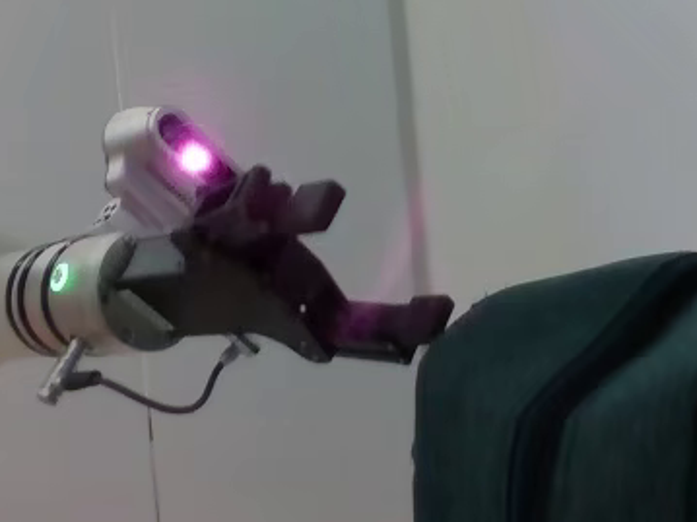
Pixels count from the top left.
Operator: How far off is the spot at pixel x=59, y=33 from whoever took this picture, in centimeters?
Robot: 142.0cm
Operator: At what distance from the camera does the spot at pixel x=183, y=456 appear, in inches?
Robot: 58.5in
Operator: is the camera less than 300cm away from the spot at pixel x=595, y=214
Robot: Yes
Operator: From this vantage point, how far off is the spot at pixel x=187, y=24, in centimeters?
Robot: 143.3cm
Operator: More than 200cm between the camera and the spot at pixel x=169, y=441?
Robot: No
